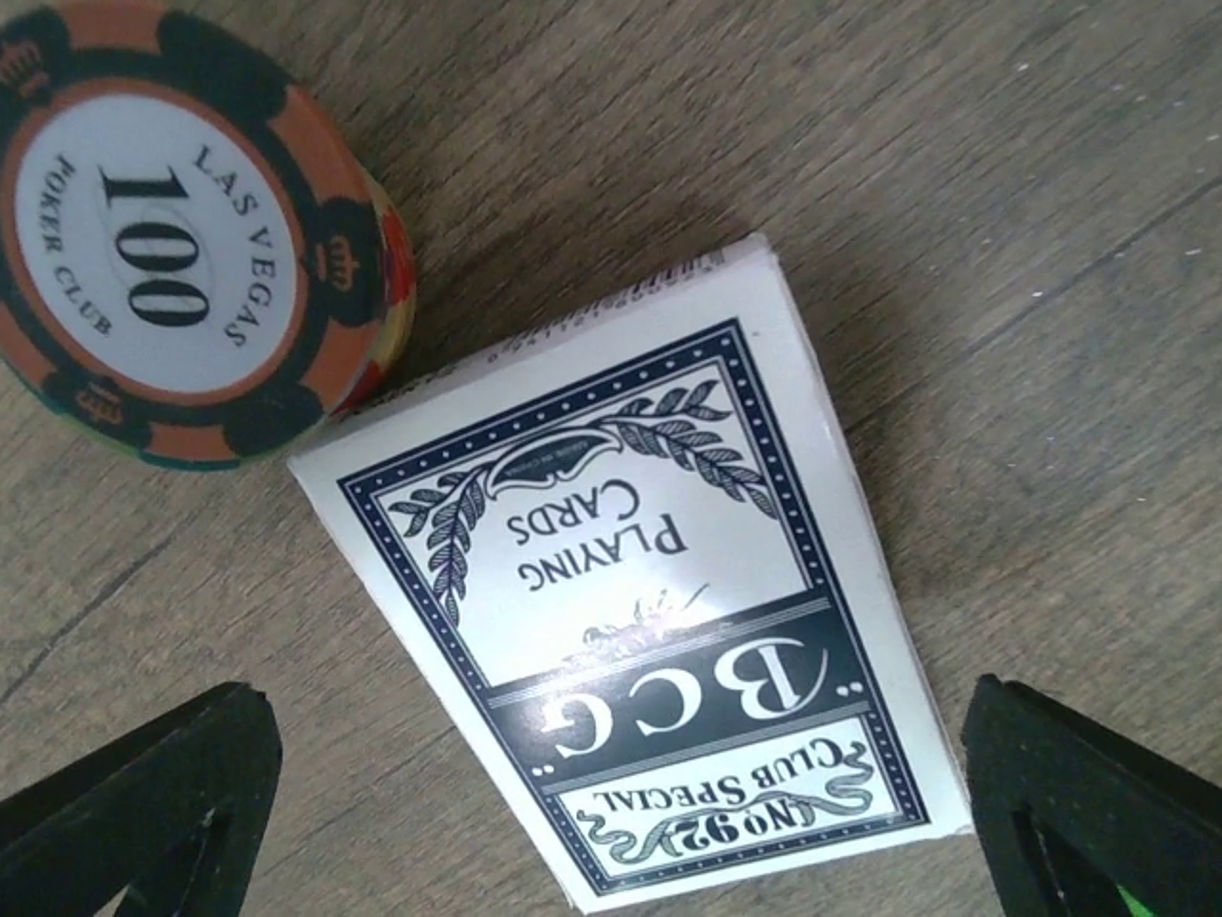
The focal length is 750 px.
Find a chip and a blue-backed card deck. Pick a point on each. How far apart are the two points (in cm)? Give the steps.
Chip: pixel (197, 253), depth ≈ 6.6 cm
Blue-backed card deck: pixel (604, 524), depth ≈ 9.3 cm
Difference in the image plane ≈ 4.5 cm
Depth difference = 9.3 - 6.6 = 2.7 cm
Straight-line distance = sqrt(difference in the image plane^2 + depth difference^2) = sqrt(4.5^2 + 2.7^2) = 5.2 cm
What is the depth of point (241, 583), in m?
0.126
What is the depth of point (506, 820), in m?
0.143
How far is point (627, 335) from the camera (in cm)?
8.5
